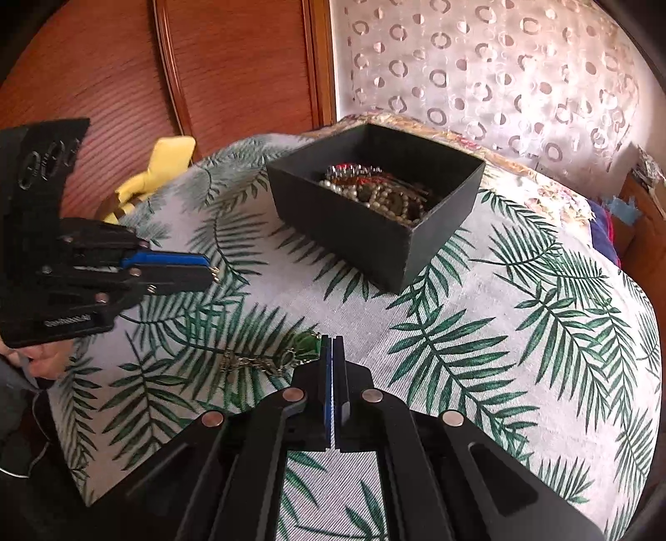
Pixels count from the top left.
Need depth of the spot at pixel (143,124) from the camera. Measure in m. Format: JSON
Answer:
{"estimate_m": 0.541}
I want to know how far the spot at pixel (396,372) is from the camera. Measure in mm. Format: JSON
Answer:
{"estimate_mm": 131}
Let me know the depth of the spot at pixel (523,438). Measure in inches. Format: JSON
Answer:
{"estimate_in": 3.6}
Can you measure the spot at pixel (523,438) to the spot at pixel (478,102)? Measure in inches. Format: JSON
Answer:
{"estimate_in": 79.4}
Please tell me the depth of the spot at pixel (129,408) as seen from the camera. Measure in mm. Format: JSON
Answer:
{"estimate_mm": 118}
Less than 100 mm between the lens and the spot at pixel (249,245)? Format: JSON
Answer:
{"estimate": false}
